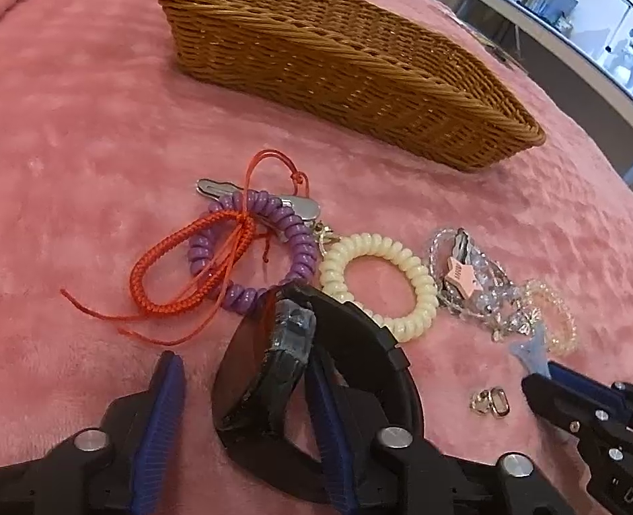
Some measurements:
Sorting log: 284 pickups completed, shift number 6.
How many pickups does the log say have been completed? 284 pickups
Tell me which of point [21, 247] and the black watch at [273, 372] is more distant from the lens. Point [21, 247]
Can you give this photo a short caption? Bracelets and trinkets on pink fabric
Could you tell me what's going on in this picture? Black and blue gripper fingers reach over a pink fabric surface holding a black watch, coil bands, a red braided cord, beaded jewellery and a wicker basket.
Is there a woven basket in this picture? Yes, there is a woven basket at the back.
